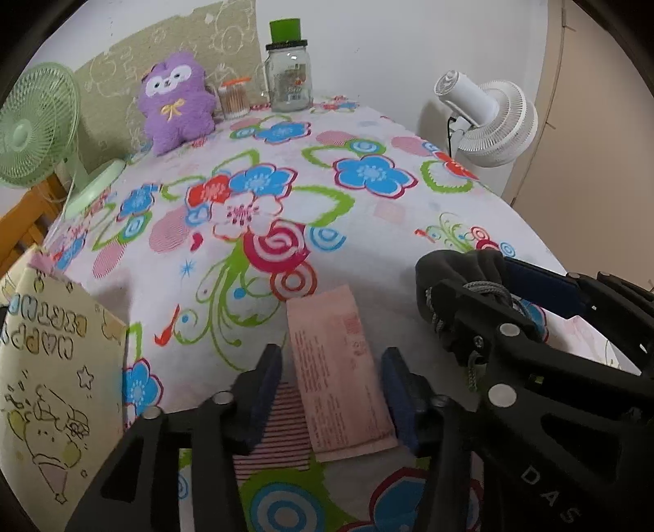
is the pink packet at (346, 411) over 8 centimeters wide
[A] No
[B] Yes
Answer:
[A] No
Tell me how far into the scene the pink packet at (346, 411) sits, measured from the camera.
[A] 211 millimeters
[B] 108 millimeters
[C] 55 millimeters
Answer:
[B] 108 millimeters
